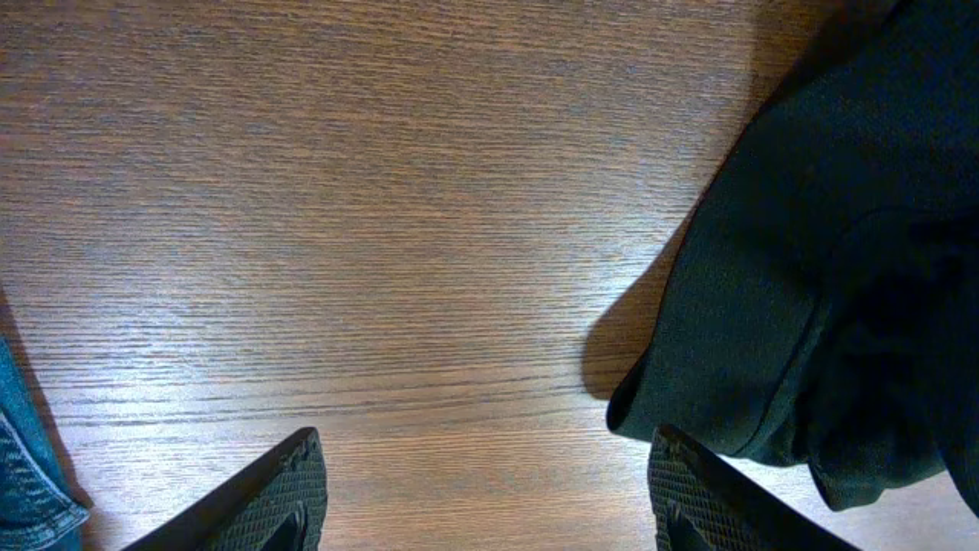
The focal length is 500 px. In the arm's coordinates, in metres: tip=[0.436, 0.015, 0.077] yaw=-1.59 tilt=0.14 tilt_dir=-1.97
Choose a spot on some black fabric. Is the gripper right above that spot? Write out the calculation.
Black fabric: at (806, 366)
Spot straight below the gripper: (456, 254)
Offset right in the picture ≈ 0.148 m
Offset up in the picture ≈ -0.058 m
Picture right, in the arm's axes = (cos(yaw), sin(yaw)) = (cos(-1.59), sin(-1.59)) = (-0.019, -1.000)
Picture up, in the arm's axes = (-sin(yaw), cos(yaw)) = (1.000, -0.019)
Move = offset right × picture right + offset up × picture up = 0.148 × (-0.019, -1.000) + (-0.058) × (1.000, -0.019) = (-0.061, -0.147) m
Target = tip + move = (0.436, 0.015) + (-0.061, -0.147) = (0.375, -0.132) m
Distance to move = √((-0.061)² + (-0.147)²) = 0.159 m
Lined up (within 0.02 m)? 0.159 ≥ 0.02, so no
